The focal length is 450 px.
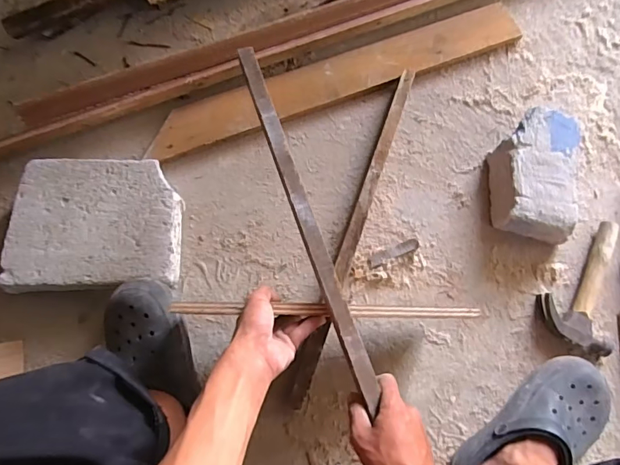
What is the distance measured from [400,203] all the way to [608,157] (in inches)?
15.39

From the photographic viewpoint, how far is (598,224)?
0.765 metres

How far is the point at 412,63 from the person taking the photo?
0.815 metres

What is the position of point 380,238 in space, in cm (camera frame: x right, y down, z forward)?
(11.9, 1.0, 76.0)

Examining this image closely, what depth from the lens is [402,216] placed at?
77.3 cm

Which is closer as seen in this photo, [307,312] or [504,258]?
[307,312]

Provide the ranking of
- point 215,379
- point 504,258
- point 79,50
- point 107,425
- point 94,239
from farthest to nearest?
point 79,50 > point 504,258 > point 94,239 > point 107,425 > point 215,379

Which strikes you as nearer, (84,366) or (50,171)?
(84,366)

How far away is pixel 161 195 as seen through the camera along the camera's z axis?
0.701 m

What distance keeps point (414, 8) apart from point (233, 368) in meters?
0.739

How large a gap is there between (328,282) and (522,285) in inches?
15.97

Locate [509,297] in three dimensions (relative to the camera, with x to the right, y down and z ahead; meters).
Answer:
(0.333, 0.108, 0.748)

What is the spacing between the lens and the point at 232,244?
2.477ft

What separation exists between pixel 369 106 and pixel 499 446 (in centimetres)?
58.4

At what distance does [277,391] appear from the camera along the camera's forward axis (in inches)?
27.13

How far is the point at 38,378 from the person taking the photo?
1.462 ft

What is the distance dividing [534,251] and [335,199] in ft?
1.157

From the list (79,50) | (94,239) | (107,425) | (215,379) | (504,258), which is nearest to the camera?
(215,379)

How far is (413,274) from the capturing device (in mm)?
749

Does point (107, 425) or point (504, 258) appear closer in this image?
point (107, 425)

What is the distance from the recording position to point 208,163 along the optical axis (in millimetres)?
787

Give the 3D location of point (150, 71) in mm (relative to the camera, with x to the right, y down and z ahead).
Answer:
(-282, -286, 792)

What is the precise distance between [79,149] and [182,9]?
0.337 meters
